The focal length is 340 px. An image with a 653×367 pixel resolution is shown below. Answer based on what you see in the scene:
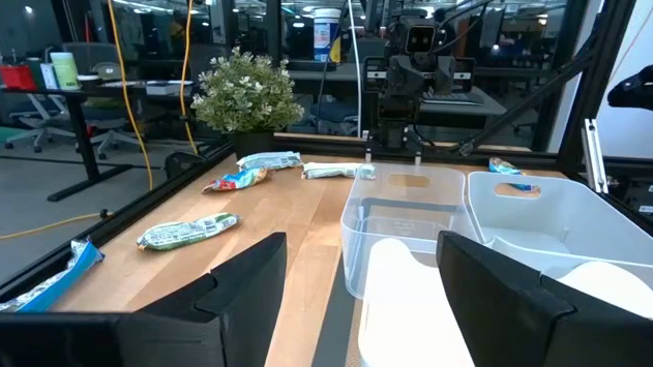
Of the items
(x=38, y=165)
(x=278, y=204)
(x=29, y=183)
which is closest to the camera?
(x=278, y=204)

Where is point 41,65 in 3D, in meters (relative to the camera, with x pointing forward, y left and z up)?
(2.159, 1.833, 0.760)

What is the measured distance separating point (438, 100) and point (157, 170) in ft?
9.511

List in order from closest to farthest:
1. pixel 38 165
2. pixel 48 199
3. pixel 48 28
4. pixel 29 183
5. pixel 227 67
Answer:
pixel 227 67
pixel 48 199
pixel 29 183
pixel 38 165
pixel 48 28

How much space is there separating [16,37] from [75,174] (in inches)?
88.37

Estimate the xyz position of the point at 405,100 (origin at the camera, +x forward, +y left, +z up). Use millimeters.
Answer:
(685, -161, 169)

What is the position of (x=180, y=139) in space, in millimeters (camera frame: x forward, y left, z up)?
(3842, 1671, 509)

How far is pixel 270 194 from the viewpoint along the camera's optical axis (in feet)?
1.856

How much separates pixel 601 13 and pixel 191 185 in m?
0.807

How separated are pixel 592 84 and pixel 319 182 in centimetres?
55.3

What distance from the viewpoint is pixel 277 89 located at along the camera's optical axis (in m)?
0.620

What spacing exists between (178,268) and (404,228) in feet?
0.956

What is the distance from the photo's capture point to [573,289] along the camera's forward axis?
0.218ft

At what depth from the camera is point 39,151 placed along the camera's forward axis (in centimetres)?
367.5

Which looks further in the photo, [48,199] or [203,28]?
[203,28]

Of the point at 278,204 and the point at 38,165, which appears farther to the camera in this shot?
the point at 38,165

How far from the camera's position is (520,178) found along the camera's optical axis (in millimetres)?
440

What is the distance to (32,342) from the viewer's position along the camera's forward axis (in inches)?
1.37

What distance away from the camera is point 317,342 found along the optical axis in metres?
0.286

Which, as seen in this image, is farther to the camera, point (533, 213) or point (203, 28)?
point (203, 28)

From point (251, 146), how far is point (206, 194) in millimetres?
144

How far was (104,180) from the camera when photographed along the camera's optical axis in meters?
2.953

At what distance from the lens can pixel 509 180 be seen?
0.441m
